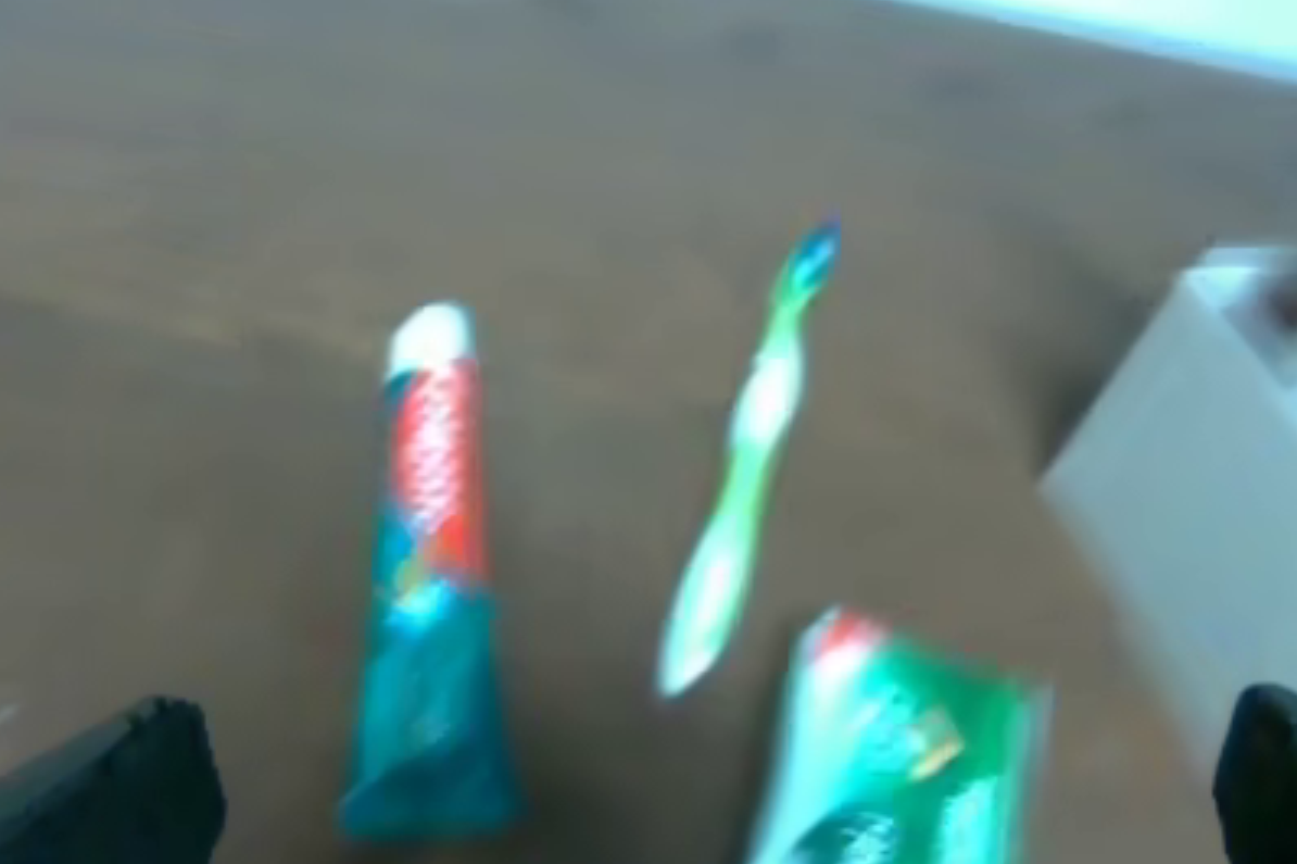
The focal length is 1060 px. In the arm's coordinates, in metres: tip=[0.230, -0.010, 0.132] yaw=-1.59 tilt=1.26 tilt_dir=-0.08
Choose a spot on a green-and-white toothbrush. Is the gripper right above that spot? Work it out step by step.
Green-and-white toothbrush: pixel (718, 572)
Spot straight below the gripper: below the picture
Error right in the picture ≈ 0.036 m
Error up in the picture ≈ 0.122 m
Picture right, in the arm's axes = (cos(yaw), sin(yaw)) = (cos(-1.59), sin(-1.59)) = (-0.019, -1.000)
Picture up, in the arm's axes = (-sin(yaw), cos(yaw)) = (1.000, -0.019)
Move = error right · picture right + error up · picture up = 0.036 · (-0.019, -1.000) + 0.122 · (1.000, -0.019) = (0.121, -0.038) m
New position = tip + move = (0.230, -0.010) + (0.121, -0.038) = (0.351, -0.048) m
Distance to move = √(0.121² + (-0.038)²) = 0.127 m
Lined up (within 0.02 m)? 0.127 ≥ 0.02, so no
